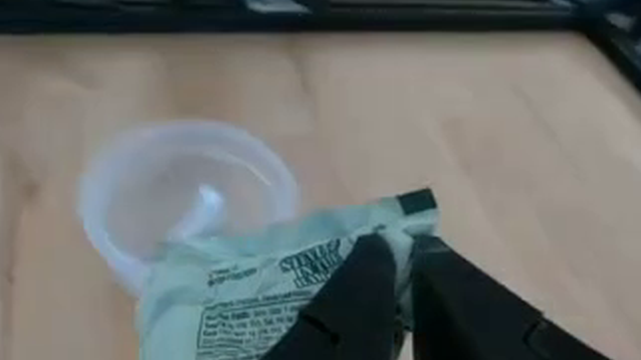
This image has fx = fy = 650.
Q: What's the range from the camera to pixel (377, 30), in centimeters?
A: About 53.8 centimeters.
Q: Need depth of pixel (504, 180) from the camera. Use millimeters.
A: About 441 millimeters.
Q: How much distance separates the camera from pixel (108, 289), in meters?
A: About 0.329 meters.
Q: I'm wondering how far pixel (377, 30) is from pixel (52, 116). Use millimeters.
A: About 268 millimeters.
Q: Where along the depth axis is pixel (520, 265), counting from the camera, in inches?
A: About 15.4 inches.
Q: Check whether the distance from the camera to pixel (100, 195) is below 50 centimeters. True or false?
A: True.
